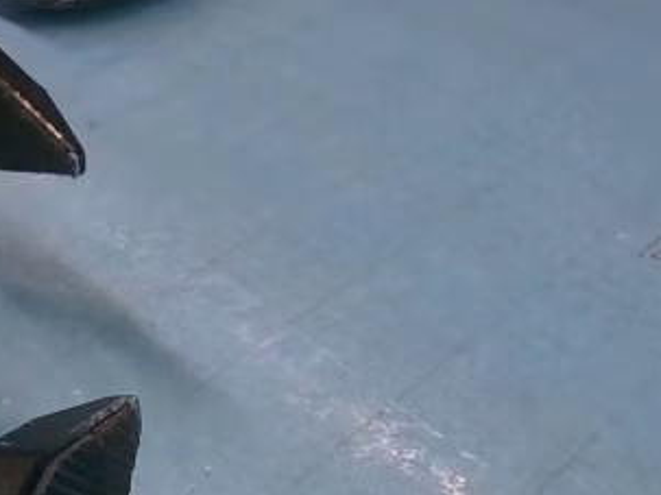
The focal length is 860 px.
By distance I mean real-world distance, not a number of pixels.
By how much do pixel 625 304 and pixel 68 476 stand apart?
0.171m

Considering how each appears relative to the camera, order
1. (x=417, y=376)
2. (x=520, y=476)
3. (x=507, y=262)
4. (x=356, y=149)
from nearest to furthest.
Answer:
(x=520, y=476) → (x=417, y=376) → (x=507, y=262) → (x=356, y=149)

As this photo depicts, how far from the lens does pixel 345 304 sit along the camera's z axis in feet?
0.731

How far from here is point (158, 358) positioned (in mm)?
212

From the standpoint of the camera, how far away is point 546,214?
24.7 cm

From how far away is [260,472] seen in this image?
18.4 cm

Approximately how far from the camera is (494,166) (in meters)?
0.266

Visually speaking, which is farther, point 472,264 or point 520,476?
point 472,264

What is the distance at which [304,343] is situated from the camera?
0.213 metres

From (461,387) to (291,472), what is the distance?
0.045 m

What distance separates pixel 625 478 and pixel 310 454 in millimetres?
67

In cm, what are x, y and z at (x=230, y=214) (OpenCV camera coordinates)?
(-2.9, -0.9, 25.4)

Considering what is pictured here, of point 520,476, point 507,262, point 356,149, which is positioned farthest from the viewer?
point 356,149

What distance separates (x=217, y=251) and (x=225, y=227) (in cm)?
1.0

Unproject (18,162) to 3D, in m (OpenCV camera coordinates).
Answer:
(-0.071, -0.019, 0.198)

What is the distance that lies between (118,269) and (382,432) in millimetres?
92

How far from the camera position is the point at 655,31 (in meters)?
0.325

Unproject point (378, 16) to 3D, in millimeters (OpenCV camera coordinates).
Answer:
(19, -90, 346)

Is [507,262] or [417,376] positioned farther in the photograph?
[507,262]

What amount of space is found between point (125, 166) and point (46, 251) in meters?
0.043

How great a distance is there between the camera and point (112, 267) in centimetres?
24.0

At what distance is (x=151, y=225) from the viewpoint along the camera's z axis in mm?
253
